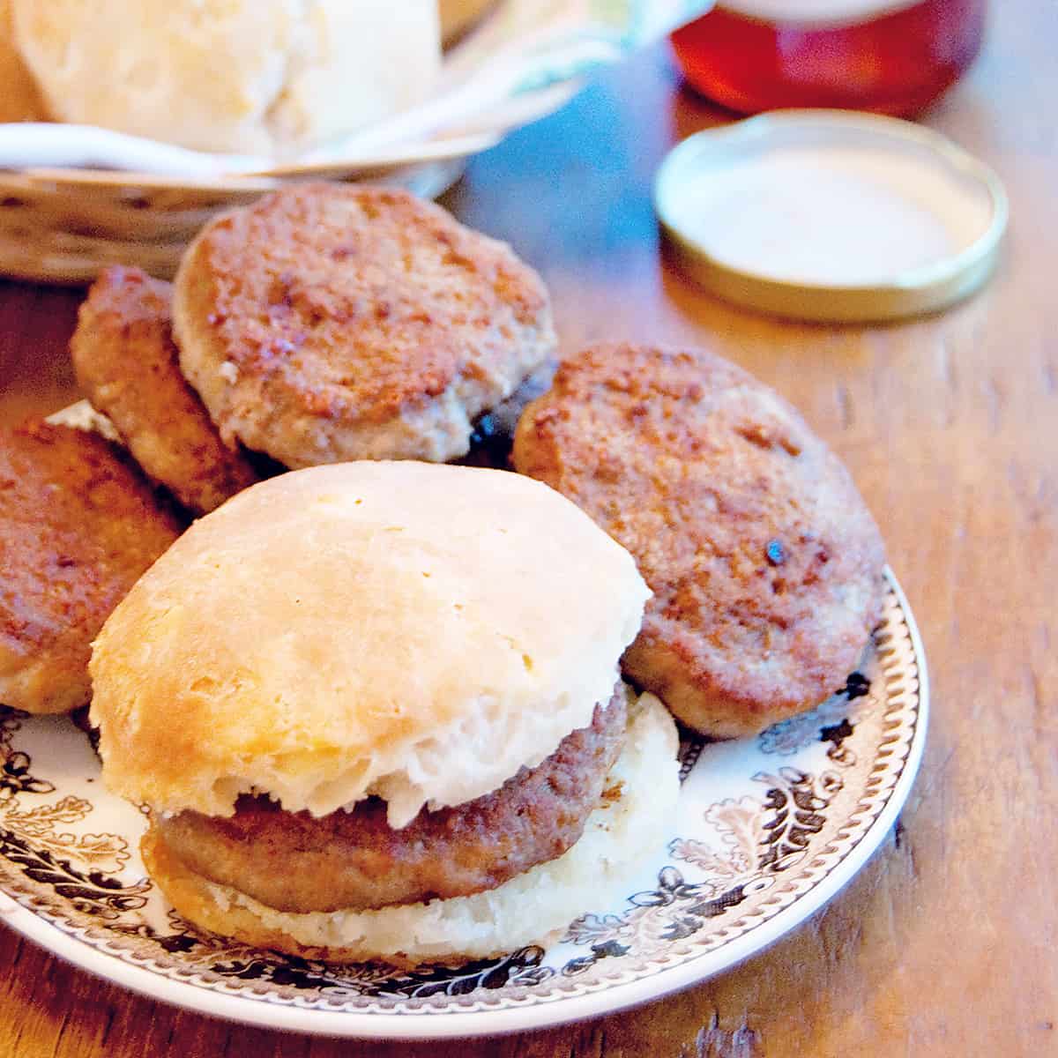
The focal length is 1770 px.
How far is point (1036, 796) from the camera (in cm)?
28.2
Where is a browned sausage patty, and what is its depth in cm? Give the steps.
Position in the image: (412, 850)
Endpoints: (196, 872), (599, 795)
Span in the image = sqrt((599 - 196)^2 + (872 - 795)^2) = 410 px
Real span: about 5.4 cm
Depth = focal length * real span / span in the image = 1770 * 5.4 / 410 = 23.3 cm
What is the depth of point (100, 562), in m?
0.275
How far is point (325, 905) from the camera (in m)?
0.229
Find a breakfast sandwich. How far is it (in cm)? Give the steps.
Position in the image: (387, 715)
Endpoints: (95, 694), (675, 736)
Span in the image = sqrt((675 - 95)^2 + (736 - 694)^2) = 582 px
Real span: about 7.6 cm
Depth = focal length * real span / span in the image = 1770 * 7.6 / 582 = 23.1 cm
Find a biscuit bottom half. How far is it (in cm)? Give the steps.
Position in the image: (475, 914)
Endpoints: (191, 922), (670, 825)
Span in the image = sqrt((670 - 191)^2 + (922 - 825)^2) = 489 px
Real span: about 6.6 cm
Depth = focal length * real span / span in the image = 1770 * 6.6 / 489 = 23.9 cm
